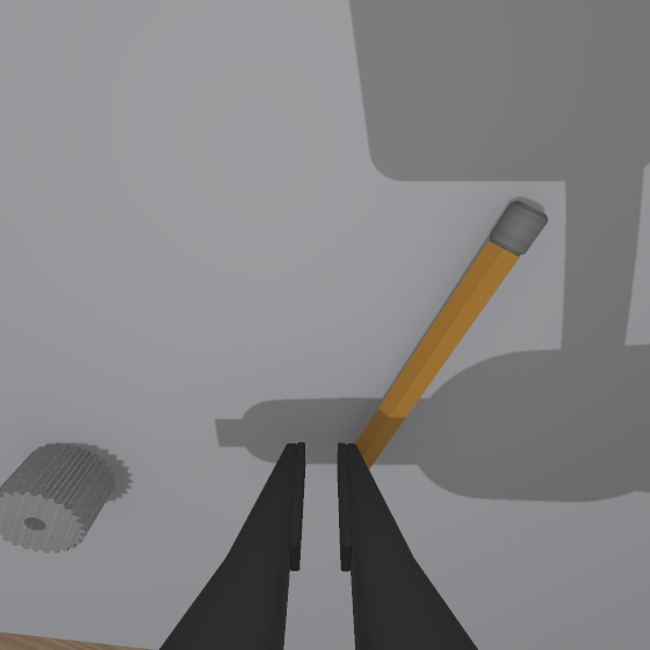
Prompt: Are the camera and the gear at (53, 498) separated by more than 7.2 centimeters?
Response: yes

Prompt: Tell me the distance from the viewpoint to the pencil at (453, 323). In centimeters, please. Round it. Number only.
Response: 9

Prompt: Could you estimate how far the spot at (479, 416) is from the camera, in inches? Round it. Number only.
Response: 5

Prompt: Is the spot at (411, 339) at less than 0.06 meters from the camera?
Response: no

